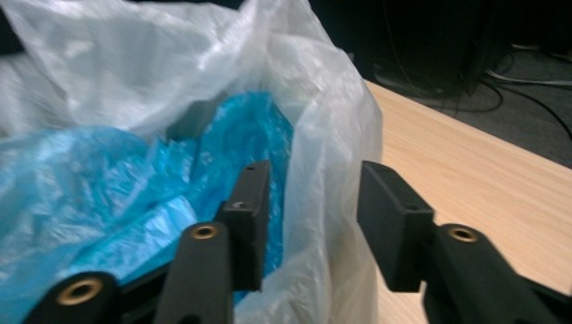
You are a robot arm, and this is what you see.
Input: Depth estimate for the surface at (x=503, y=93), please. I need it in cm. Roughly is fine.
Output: about 162 cm
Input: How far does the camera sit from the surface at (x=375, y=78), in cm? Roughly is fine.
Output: about 162 cm
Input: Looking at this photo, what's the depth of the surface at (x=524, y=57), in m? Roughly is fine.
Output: about 1.80 m
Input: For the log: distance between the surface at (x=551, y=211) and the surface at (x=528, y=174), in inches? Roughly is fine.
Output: about 2 in
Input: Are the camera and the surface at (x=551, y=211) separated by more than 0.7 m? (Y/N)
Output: N
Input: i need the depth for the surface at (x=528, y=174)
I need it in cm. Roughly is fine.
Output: about 37 cm
